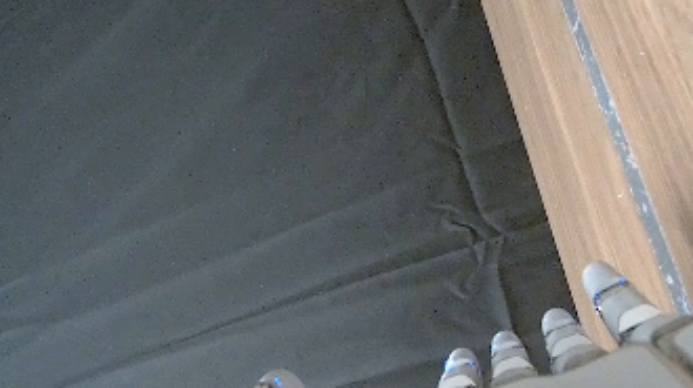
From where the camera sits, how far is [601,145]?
0.28 m

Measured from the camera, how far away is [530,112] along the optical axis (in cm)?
47.1

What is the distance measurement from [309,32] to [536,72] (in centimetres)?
40.8

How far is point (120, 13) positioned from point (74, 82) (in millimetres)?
130

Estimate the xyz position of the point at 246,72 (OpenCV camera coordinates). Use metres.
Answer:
(-0.134, -0.156, 0.748)

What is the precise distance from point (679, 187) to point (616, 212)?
0.292 ft

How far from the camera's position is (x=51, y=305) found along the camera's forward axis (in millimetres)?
693

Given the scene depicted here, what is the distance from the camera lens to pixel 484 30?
2.075ft

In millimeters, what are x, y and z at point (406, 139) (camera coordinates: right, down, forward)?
(81, -62, 605)

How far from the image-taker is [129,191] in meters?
0.73

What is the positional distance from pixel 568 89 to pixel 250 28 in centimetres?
56.4

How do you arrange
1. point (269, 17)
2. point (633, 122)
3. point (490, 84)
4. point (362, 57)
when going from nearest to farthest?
point (633, 122) → point (490, 84) → point (362, 57) → point (269, 17)

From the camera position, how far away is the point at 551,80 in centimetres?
36.4

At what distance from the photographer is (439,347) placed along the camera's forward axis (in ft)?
1.58

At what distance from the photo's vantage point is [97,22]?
0.91m

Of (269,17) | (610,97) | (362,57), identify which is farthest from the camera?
(269,17)

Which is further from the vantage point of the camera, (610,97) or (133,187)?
(133,187)

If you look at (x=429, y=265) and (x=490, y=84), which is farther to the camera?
(x=490, y=84)

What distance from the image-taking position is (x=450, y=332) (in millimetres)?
484

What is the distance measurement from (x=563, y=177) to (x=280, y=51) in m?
0.48

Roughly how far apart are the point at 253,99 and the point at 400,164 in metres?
0.25

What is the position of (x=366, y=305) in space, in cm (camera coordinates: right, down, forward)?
(2.5, 11.9, 53.2)
